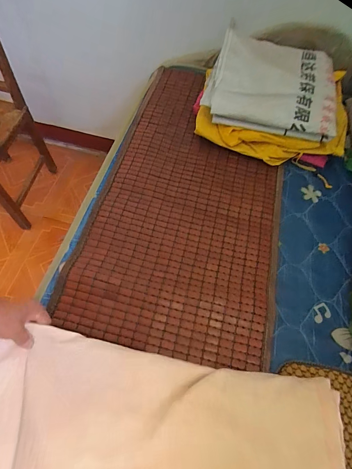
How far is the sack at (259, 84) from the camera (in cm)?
79.2
